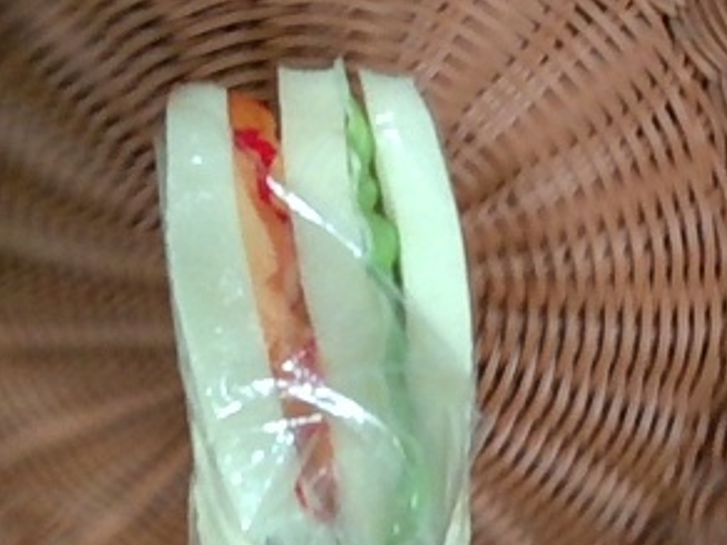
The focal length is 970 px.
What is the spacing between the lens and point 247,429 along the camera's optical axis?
145 mm

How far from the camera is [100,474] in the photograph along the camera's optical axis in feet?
0.91

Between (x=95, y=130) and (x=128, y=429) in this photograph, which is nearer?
(x=95, y=130)

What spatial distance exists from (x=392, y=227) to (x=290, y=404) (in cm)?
3.4

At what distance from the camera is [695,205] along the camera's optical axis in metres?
0.23

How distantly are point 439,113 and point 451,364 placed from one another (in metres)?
0.10

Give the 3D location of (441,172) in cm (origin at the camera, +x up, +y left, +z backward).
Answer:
(1.7, -1.4, -16.5)

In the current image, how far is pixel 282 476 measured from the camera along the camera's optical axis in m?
0.14

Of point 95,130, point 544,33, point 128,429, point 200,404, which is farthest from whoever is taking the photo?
point 128,429

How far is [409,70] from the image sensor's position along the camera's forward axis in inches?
9.24

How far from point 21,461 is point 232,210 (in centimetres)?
15.4

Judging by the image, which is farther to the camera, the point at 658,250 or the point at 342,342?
the point at 658,250

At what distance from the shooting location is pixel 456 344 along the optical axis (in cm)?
15.3

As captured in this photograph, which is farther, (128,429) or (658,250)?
(128,429)

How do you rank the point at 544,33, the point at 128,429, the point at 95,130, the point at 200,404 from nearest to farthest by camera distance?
the point at 200,404 < the point at 544,33 < the point at 95,130 < the point at 128,429

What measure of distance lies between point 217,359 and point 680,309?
135mm

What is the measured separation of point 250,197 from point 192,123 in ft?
0.06

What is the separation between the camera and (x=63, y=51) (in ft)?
0.80

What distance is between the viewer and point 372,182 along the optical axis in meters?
0.16

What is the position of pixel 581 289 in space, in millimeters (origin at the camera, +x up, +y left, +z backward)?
(-4, -55, -238)

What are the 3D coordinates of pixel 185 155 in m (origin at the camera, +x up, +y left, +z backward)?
(0.020, 0.029, -0.165)

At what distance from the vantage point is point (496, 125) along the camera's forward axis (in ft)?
0.77
